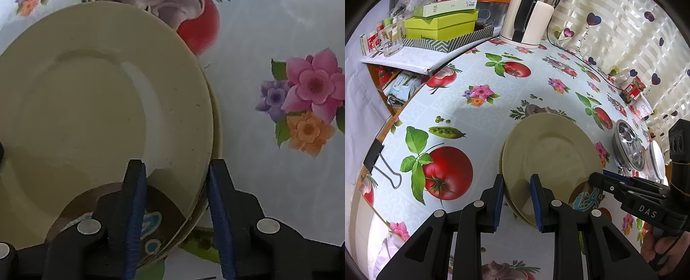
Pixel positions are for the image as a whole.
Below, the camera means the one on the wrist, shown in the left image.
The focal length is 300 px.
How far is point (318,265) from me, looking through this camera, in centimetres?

about 6.9 centimetres

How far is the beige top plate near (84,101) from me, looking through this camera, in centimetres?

about 15.3 centimetres

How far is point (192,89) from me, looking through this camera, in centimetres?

about 12.7 centimetres

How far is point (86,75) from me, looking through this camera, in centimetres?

about 15.4 centimetres

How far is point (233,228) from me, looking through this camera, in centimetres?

about 8.1 centimetres

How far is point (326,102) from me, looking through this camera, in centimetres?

about 13.7 centimetres

